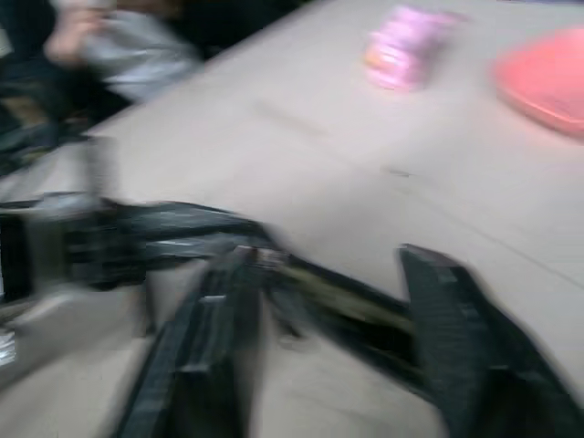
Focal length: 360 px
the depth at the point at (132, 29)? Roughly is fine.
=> 885 mm
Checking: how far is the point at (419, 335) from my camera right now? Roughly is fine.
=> 86 mm
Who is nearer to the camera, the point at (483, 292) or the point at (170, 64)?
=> the point at (483, 292)
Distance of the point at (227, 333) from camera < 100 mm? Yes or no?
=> yes
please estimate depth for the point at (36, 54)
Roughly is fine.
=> 863 mm
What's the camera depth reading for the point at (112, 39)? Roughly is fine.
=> 882 mm
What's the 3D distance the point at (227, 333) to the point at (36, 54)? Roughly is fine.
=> 1085 mm
